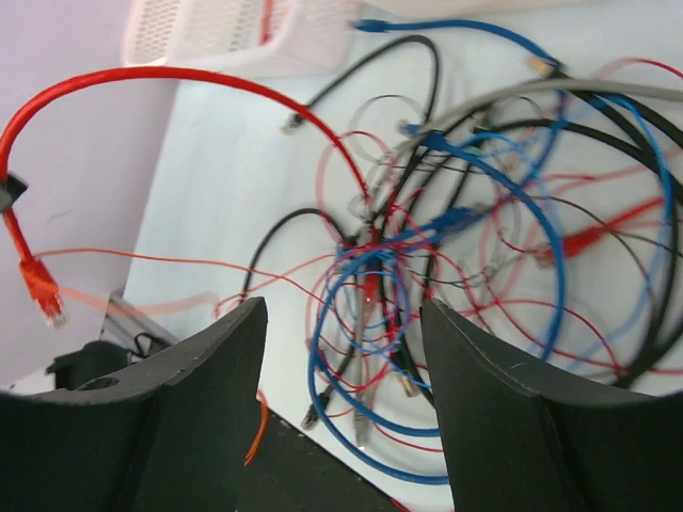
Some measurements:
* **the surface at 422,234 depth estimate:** 336 mm
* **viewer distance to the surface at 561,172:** 298 mm
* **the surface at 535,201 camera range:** 305 mm
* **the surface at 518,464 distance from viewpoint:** 66 mm
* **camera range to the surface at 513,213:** 313 mm
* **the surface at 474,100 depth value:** 338 mm
